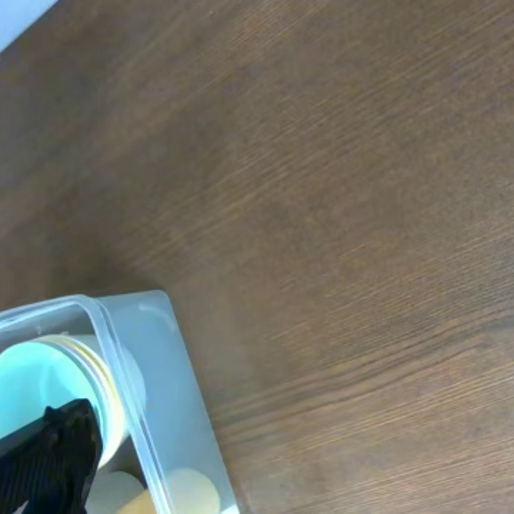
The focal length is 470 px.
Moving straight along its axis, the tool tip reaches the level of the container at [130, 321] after 21.4cm.
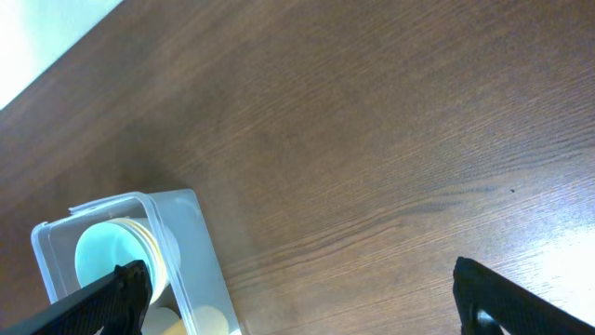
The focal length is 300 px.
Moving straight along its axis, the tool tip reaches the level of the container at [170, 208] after 21.6cm.
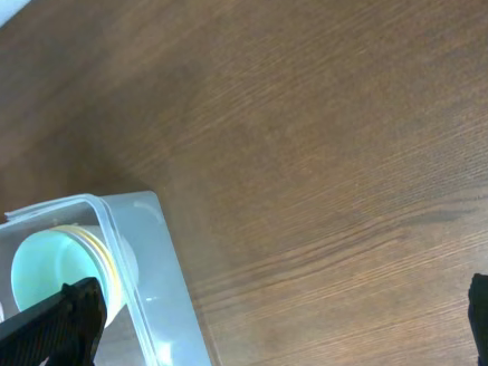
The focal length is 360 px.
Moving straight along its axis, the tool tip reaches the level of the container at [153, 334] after 15.3cm.
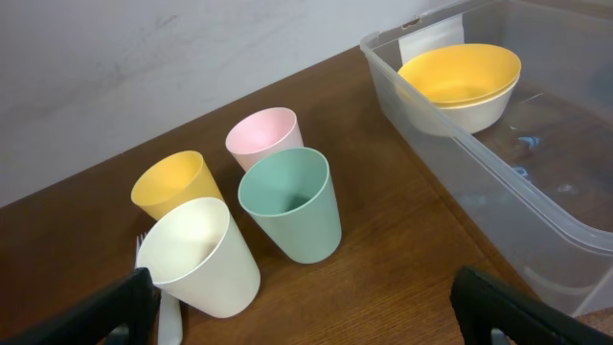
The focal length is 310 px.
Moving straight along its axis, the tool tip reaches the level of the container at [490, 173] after 9.9cm.
